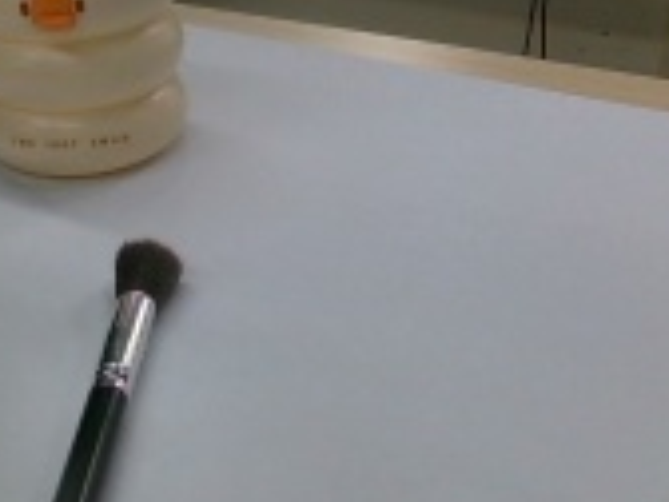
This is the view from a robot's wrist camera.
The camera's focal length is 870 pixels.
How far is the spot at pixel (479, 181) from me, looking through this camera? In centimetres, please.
38.5 centimetres.
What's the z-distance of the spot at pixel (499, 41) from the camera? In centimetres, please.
159.9 centimetres.
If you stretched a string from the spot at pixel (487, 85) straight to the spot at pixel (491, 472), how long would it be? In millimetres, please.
285 millimetres.
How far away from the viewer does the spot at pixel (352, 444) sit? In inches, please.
9.8 inches.
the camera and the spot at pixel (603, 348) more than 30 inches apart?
No.
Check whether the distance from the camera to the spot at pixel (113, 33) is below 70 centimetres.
Yes.
